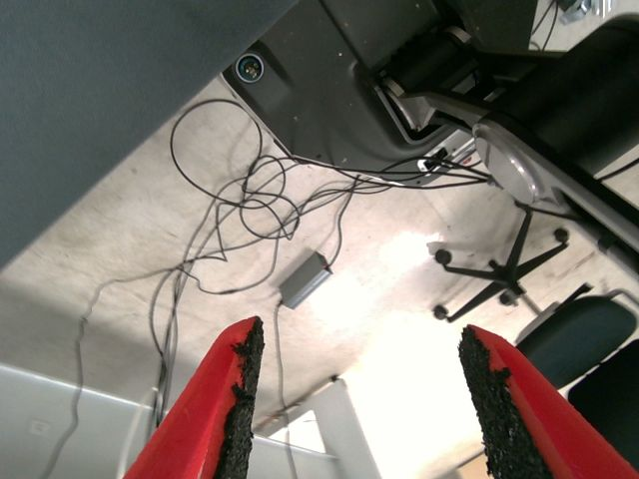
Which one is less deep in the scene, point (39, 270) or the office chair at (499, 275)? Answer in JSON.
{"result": "point (39, 270)"}
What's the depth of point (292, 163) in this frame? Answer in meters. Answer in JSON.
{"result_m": 1.193}
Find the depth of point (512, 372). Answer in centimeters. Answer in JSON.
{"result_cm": 7.6}
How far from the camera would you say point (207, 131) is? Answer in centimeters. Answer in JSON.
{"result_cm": 104.7}
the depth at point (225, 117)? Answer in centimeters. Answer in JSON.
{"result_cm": 103.8}
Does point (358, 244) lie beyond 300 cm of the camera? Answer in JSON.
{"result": false}
